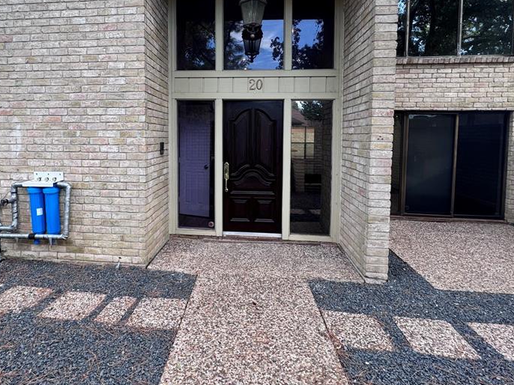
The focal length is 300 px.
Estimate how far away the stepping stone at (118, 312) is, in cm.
261.1
